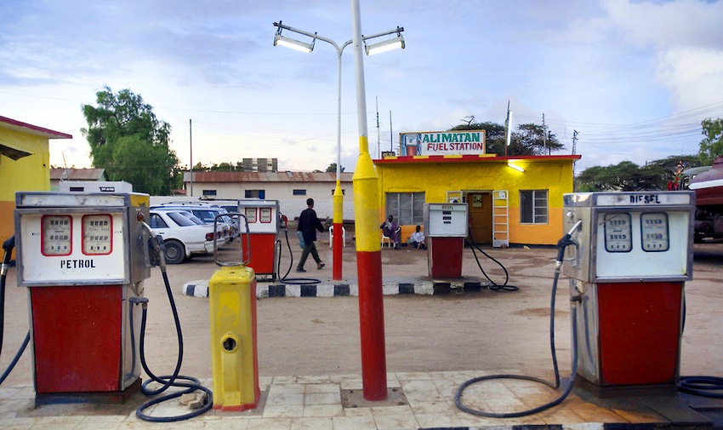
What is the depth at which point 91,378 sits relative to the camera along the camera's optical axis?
14.8ft

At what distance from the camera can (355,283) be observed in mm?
10977

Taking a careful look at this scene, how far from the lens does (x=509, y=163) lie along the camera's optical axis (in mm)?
21531

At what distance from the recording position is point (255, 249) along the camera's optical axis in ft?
36.5

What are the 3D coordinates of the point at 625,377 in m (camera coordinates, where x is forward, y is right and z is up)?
(4.66, 2.15, -1.32)

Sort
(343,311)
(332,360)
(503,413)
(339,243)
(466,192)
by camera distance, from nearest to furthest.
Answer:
(503,413)
(332,360)
(343,311)
(339,243)
(466,192)

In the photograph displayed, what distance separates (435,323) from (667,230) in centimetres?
398

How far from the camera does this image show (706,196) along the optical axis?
15867 mm

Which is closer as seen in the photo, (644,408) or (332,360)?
(644,408)

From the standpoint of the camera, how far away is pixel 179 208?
2034 centimetres

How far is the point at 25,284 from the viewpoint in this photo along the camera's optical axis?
4.39 metres

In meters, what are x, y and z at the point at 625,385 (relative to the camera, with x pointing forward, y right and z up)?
(4.66, 2.15, -1.39)

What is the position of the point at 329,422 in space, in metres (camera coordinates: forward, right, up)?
(4.23, -0.24, -1.54)

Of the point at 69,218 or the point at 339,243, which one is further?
the point at 339,243

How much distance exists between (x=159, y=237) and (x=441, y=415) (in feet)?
8.96

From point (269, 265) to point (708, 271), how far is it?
10.7 meters

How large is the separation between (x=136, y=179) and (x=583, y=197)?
49002 millimetres

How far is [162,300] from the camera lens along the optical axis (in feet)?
33.5

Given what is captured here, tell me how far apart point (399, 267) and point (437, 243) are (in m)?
4.17

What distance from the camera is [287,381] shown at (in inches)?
204

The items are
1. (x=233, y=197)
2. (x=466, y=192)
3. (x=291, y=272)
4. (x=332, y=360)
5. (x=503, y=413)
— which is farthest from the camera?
(x=233, y=197)

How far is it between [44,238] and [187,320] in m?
4.21

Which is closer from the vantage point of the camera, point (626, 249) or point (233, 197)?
point (626, 249)
